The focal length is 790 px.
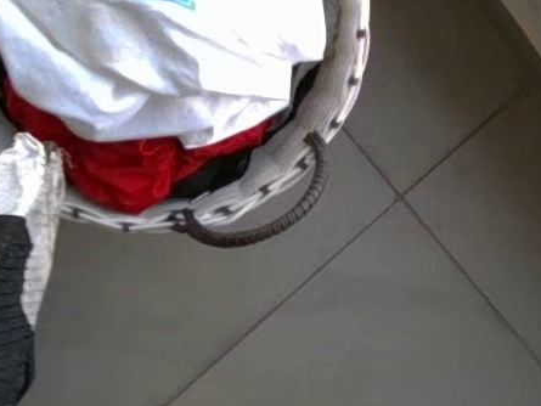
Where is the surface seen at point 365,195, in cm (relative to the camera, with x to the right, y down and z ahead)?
(14.7, -1.1, 120.8)

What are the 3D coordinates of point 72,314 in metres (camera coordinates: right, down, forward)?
(-0.297, 0.168, 1.193)

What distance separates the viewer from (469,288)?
49.40 inches

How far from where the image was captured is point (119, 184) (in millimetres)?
712

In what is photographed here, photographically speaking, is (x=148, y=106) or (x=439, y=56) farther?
(x=439, y=56)

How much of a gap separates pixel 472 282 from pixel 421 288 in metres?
0.084

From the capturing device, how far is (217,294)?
122.3cm

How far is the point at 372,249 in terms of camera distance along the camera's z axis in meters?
1.228

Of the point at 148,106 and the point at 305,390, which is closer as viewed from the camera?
the point at 148,106

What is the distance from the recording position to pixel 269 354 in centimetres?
125.2

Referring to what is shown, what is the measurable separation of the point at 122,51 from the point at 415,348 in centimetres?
82.2

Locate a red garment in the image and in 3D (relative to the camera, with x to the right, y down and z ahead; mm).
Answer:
(124, 164), at (-129, -34, 707)

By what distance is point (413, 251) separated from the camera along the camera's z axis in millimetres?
1232

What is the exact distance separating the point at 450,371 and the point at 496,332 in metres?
0.099

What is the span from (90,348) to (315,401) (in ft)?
1.207

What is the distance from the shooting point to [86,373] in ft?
4.002

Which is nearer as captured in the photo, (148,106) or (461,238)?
(148,106)

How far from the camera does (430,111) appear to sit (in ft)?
3.900
